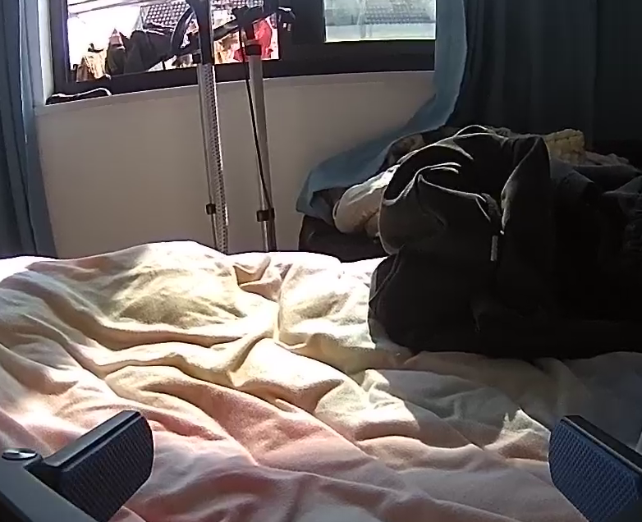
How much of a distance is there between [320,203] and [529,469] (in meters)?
1.257

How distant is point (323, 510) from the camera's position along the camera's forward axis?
0.303m

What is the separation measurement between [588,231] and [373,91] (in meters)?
1.376

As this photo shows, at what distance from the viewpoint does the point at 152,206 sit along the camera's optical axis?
181.2cm

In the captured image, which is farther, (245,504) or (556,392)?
(556,392)

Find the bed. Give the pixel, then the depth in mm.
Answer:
(234, 380), 444 mm

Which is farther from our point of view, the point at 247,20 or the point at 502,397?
the point at 247,20

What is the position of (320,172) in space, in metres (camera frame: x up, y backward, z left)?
(0.238, -1.651, 0.002)

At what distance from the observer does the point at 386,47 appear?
72.11 inches

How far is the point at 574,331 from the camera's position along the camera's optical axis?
47.0cm

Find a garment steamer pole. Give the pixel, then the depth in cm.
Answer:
(213, 150), 154.5 cm

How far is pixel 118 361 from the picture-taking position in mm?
481

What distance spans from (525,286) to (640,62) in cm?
168.7

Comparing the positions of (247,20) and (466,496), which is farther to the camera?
(247,20)

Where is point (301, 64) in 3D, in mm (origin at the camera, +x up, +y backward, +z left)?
(609, -1843, 63)

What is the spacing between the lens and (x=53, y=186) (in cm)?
178.3

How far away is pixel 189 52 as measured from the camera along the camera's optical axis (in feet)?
5.006

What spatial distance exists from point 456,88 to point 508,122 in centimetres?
25.4

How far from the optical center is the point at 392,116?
1.820 metres
